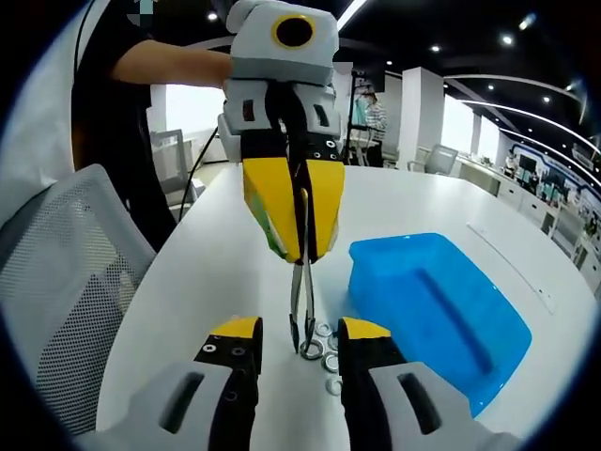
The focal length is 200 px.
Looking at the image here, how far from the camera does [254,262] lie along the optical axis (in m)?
0.222

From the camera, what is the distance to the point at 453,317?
5.61 inches

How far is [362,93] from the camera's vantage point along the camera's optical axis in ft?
4.932

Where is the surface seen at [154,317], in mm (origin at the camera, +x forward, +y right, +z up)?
(138, -142, -85)

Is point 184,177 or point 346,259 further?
point 184,177

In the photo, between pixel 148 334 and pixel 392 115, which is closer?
pixel 148 334

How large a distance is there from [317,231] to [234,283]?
0.474 ft

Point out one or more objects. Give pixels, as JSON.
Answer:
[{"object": "blue plastic container", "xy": [380, 281]}]

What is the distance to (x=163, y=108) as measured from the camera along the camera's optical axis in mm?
2994

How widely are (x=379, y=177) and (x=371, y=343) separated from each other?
23.47 inches

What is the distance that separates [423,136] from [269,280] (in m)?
4.279

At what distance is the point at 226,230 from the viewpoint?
0.281m

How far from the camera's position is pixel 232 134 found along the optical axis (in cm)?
9.1

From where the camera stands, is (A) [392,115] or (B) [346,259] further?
(A) [392,115]

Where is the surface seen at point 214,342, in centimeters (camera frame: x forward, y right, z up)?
(7.5, -4.1, -5.3)

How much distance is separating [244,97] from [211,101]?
180.76 inches

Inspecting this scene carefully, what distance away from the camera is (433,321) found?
14.3cm

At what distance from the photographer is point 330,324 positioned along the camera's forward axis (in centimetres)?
15.4
